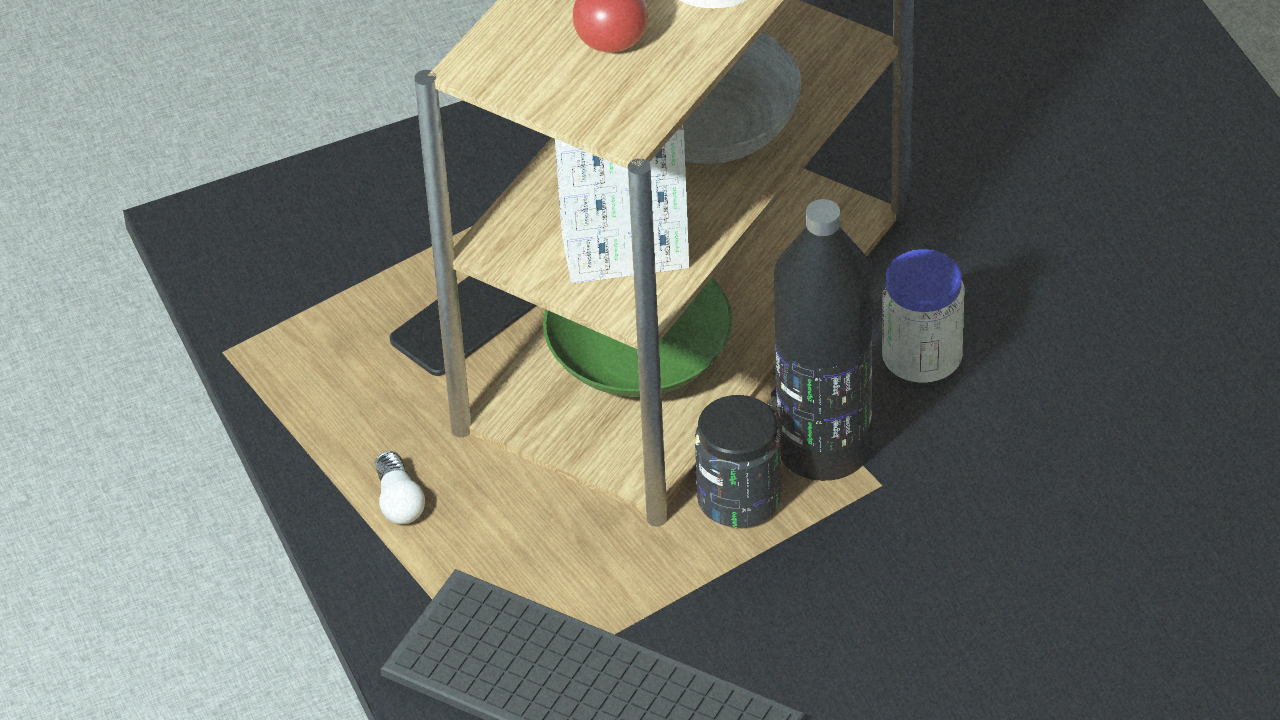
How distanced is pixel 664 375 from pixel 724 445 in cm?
20.4

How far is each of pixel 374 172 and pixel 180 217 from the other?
7.80 inches

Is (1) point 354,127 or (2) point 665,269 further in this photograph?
(1) point 354,127

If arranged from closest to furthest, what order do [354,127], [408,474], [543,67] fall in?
[543,67]
[408,474]
[354,127]

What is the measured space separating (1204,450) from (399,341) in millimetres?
770

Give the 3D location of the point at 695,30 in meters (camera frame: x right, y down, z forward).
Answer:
(0.048, -0.285, 3.576)

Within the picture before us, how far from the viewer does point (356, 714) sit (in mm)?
4590

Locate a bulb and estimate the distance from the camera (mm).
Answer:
(398, 490), 3782 mm

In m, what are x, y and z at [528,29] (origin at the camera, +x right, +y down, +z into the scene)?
(-0.097, -0.287, 3.584)

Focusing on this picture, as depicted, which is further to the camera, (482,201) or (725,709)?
(482,201)

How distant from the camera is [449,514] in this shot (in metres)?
3.81

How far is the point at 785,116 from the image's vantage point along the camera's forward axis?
374.1 centimetres

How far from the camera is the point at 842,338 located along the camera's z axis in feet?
12.10

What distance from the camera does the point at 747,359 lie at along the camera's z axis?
3920 mm

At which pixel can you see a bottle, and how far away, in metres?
[823, 349], 3.694 metres

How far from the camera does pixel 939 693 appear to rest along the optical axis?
3.65 metres

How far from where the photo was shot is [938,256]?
385.9cm

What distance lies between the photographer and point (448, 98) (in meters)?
5.25

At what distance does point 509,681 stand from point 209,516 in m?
1.20
